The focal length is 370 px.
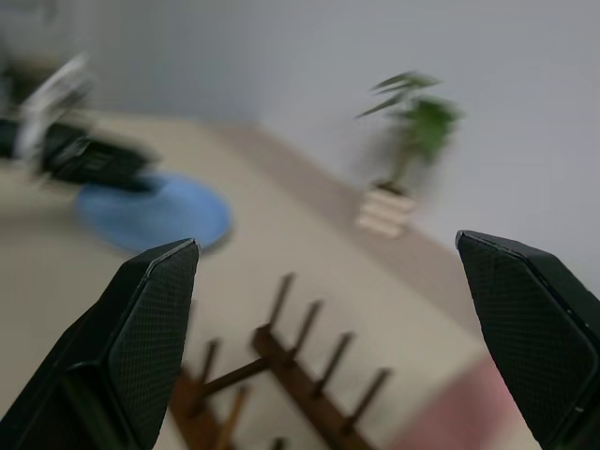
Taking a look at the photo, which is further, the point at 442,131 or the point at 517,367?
the point at 442,131

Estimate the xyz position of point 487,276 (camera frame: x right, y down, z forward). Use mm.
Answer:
(46, 12, 88)

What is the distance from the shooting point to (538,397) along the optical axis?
0.070 meters

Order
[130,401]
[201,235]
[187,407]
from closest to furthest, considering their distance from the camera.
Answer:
1. [130,401]
2. [187,407]
3. [201,235]

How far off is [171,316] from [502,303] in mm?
74

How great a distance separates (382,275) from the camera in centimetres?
57.4

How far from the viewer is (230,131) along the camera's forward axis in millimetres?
919

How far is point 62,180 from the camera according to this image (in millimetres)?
368

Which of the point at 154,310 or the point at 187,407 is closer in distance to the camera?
the point at 154,310

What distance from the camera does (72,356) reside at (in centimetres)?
5.7

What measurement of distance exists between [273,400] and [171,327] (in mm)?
281

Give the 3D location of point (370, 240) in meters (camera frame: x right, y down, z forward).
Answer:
(0.135, 0.028, 0.662)

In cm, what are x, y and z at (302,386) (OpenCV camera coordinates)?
(0.7, 14.7, 33.3)

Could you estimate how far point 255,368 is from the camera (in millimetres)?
338

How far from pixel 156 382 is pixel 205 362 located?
0.800 ft

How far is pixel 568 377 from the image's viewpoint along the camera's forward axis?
2.46 inches

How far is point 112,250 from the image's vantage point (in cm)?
42.3

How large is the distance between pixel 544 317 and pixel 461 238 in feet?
0.118

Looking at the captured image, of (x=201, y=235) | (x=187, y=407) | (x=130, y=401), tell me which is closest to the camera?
(x=130, y=401)

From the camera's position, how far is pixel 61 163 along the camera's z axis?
0.357 m

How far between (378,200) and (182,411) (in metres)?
0.469

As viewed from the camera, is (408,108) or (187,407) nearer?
(187,407)
